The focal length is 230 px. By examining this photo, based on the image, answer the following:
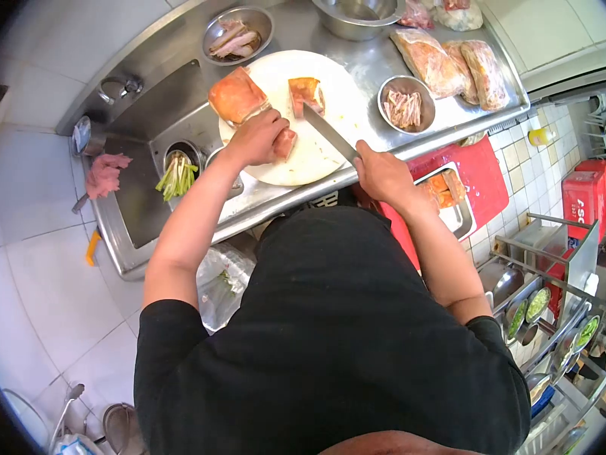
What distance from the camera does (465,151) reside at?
2.696 ft

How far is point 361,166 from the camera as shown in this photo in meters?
0.420

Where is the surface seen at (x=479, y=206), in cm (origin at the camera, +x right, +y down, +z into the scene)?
(79.8, -8.5, 83.9)

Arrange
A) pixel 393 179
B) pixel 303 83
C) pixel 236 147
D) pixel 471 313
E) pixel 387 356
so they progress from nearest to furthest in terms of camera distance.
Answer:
pixel 387 356
pixel 471 313
pixel 393 179
pixel 236 147
pixel 303 83

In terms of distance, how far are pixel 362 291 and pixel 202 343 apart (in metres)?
0.183

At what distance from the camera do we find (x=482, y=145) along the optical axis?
80.0 cm

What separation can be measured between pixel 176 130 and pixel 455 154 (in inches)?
50.74

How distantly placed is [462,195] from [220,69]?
3.232ft

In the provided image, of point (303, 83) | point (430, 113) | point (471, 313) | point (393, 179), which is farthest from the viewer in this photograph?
point (430, 113)

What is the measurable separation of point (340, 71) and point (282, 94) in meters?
0.159

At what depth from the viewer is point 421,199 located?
13.82 inches

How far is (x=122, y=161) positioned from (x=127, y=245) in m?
0.331

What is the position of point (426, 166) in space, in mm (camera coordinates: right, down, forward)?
(508, -245, 844)

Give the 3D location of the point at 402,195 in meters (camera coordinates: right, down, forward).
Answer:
(0.163, -0.051, 0.358)

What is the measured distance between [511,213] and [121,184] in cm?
255.1

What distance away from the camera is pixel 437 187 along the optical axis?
80.7 cm

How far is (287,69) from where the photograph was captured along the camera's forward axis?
477 millimetres

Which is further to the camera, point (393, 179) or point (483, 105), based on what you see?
point (483, 105)

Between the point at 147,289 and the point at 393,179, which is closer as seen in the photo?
the point at 147,289

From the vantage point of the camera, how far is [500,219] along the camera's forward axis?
140.5cm

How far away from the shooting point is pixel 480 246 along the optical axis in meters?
1.435

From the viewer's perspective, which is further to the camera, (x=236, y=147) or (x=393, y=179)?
(x=236, y=147)

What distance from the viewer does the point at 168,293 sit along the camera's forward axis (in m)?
0.260
